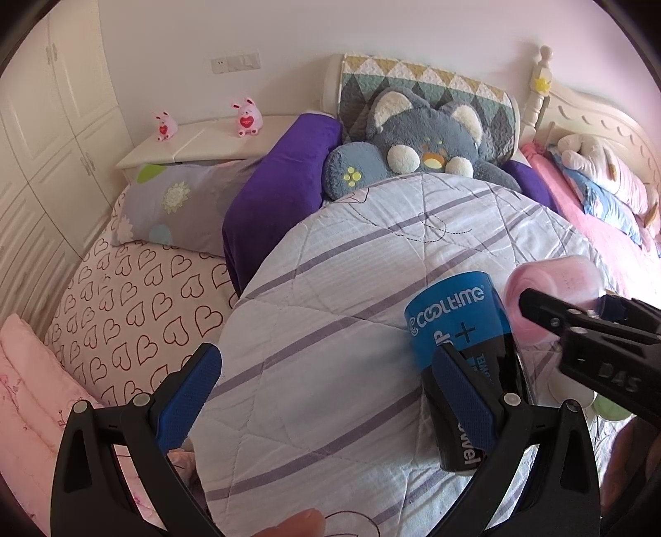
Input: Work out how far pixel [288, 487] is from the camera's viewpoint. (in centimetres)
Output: That's 11.1 cm.
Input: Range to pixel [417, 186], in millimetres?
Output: Estimated at 279 mm.
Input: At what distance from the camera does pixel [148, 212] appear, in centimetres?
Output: Somewhere near 76.1 cm.
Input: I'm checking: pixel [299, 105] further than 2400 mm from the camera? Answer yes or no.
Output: no
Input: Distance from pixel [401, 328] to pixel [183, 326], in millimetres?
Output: Looks like 648 mm.
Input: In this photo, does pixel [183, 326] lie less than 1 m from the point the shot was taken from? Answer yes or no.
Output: yes
